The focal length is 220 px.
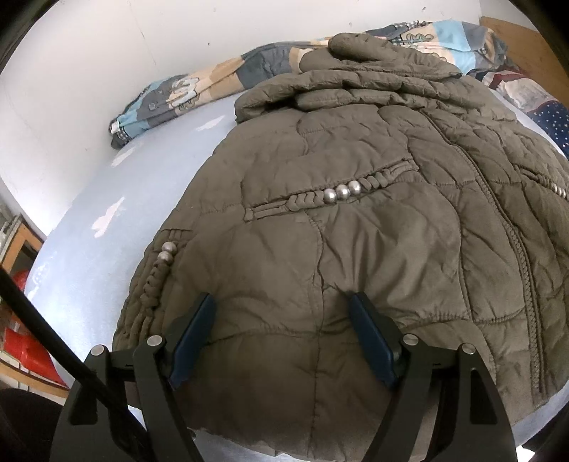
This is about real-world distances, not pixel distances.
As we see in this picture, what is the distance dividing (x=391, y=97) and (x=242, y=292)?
28.0cm

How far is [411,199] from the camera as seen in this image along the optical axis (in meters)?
0.122

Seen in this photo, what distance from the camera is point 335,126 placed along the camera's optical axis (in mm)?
193

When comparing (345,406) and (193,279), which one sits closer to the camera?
(345,406)

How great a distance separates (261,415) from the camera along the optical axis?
0.243 feet

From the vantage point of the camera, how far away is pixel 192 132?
42.4 cm

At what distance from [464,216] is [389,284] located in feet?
0.238

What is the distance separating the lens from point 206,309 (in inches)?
3.80

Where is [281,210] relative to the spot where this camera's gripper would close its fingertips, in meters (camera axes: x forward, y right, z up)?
(0.016, -0.001, 0.053)

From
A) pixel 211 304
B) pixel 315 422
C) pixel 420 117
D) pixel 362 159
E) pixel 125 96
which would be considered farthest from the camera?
pixel 125 96

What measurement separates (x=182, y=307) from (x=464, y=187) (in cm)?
20.1

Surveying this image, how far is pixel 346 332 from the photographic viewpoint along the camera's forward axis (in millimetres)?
94

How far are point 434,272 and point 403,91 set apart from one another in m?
0.247

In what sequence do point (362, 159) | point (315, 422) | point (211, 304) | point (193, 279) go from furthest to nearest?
1. point (362, 159)
2. point (193, 279)
3. point (211, 304)
4. point (315, 422)

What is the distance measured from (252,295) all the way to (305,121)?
0.193m

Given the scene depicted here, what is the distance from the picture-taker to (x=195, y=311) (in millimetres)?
89

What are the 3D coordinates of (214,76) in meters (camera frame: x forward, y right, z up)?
(0.556, -0.226, 0.533)

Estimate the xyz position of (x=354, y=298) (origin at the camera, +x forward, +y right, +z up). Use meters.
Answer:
(0.095, 0.033, -0.028)

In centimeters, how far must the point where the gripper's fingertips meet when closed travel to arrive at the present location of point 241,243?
4.1

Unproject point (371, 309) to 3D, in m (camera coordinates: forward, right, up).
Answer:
(0.086, 0.038, -0.031)

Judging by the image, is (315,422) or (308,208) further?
(308,208)

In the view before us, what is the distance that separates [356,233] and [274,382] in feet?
0.295

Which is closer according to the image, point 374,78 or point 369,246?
point 369,246

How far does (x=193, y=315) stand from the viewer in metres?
0.085

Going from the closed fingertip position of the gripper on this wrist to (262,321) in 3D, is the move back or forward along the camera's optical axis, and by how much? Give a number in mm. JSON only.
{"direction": "back", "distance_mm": 27}

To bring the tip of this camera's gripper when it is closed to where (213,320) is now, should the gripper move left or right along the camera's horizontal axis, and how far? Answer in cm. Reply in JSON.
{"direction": "left", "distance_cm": 3.6}

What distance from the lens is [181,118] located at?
587mm
